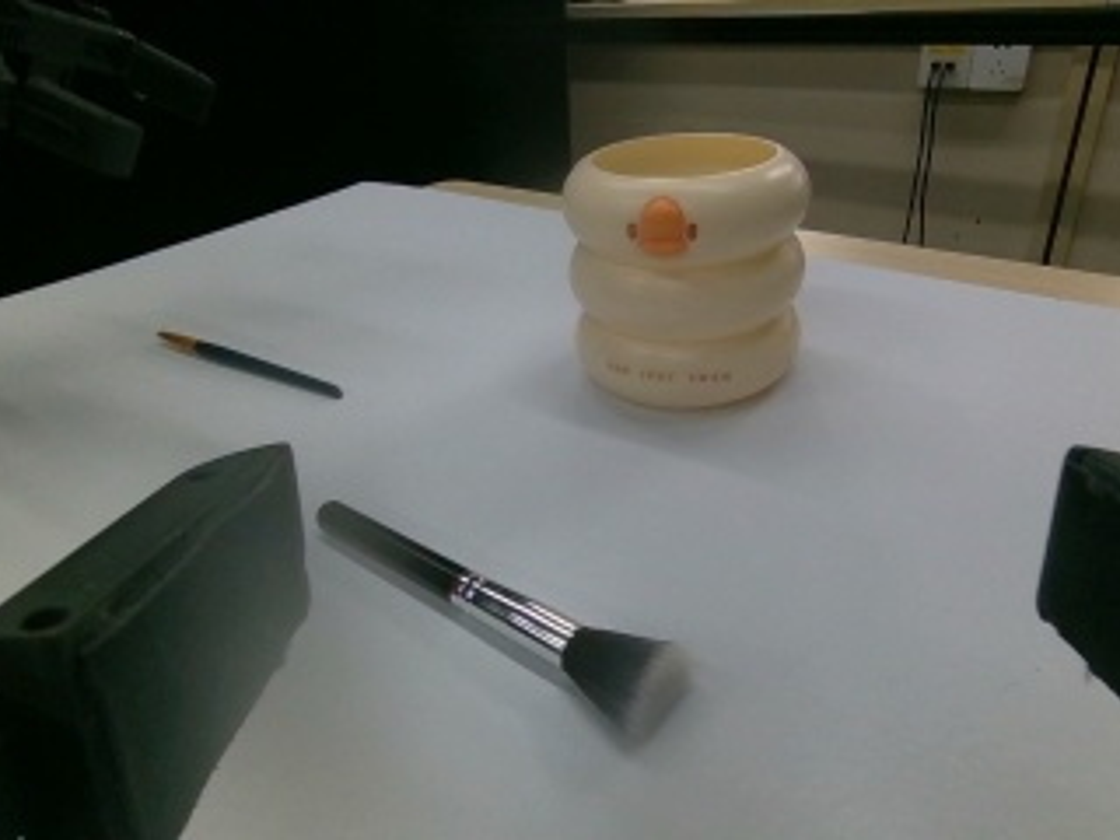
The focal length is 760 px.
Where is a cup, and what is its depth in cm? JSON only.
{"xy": [687, 271], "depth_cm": 29.2}
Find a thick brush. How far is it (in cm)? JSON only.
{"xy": [498, 614], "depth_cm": 22.4}
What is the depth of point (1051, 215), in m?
1.346
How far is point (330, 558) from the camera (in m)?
0.264
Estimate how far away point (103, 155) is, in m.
0.300
